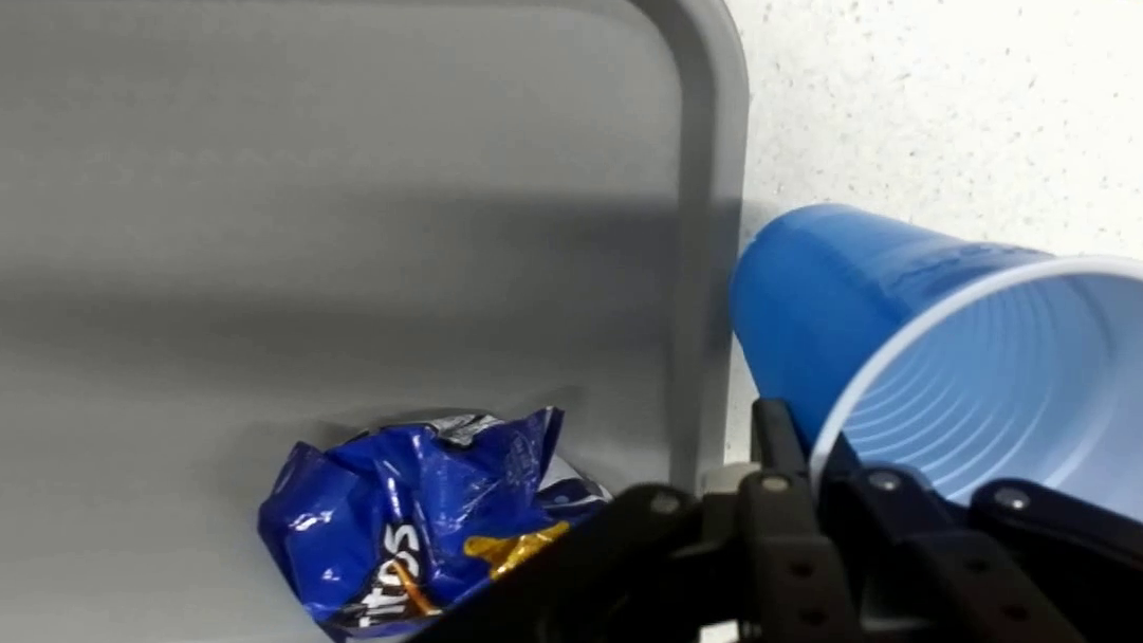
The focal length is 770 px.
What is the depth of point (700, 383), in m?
0.308
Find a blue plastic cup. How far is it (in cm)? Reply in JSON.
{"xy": [992, 359], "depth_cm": 21.5}
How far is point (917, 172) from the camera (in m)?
0.292
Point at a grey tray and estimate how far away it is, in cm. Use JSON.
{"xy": [348, 210], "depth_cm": 27.0}
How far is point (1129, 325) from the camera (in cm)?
17.2
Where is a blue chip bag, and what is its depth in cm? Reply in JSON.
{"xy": [404, 515], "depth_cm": 27.9}
